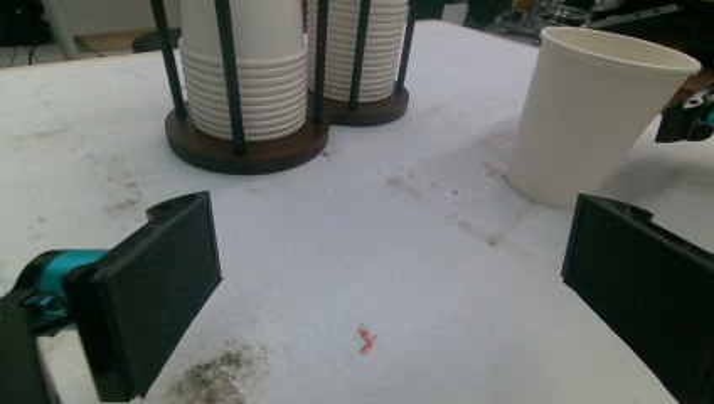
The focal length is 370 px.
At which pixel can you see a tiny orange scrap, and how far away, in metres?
(366, 337), 0.141 metres

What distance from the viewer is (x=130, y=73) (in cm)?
32.1

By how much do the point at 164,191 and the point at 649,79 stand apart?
248mm

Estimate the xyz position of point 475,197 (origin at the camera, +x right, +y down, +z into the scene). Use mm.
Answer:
(73, -3, 227)

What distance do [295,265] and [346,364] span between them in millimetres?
52

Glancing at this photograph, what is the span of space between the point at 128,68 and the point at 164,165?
17.9cm

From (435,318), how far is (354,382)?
4.4 cm

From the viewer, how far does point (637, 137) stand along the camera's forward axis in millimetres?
199

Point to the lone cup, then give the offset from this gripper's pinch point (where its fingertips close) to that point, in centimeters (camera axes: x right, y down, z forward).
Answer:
(598,118), offset (11.6, -5.1, 7.5)

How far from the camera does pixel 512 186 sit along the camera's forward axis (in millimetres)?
242

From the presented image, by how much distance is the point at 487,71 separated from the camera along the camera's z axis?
45.0 centimetres

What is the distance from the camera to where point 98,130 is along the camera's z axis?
23.9cm

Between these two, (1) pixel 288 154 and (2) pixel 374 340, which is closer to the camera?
(2) pixel 374 340

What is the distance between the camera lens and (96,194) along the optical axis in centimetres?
18.8

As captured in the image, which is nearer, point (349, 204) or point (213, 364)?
point (213, 364)

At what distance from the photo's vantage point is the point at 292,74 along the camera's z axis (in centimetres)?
21.9

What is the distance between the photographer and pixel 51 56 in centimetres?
162.5

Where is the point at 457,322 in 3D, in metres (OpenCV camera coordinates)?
(0.042, 0.050, 0.152)

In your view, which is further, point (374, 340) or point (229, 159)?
point (229, 159)
